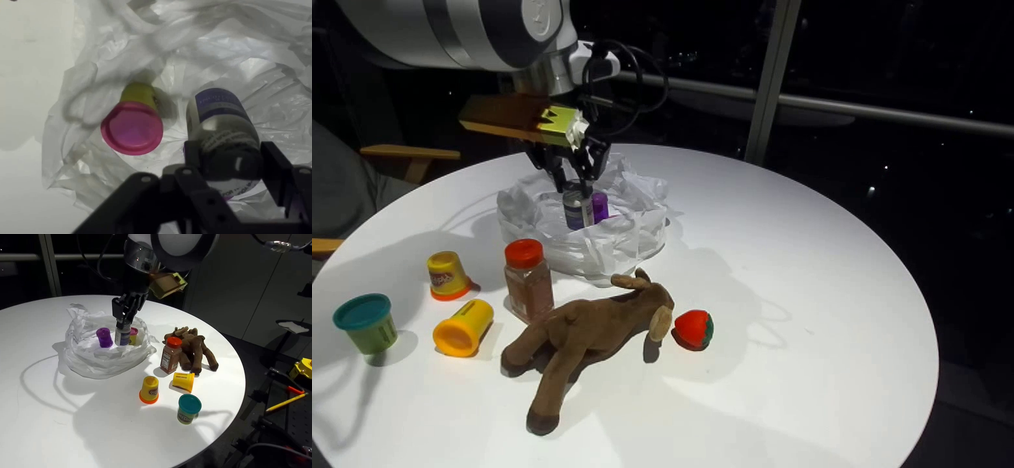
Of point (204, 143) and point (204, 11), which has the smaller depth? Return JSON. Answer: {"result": "point (204, 143)"}
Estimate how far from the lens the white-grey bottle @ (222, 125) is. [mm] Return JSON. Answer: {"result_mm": 173}
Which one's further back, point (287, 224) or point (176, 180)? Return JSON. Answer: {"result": "point (176, 180)"}
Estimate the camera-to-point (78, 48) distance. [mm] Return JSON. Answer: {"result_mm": 252}
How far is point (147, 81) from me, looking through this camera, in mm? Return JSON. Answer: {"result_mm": 258}
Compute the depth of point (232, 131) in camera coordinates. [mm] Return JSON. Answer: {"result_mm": 167}
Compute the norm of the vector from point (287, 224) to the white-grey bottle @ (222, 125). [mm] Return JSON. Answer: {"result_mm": 88}
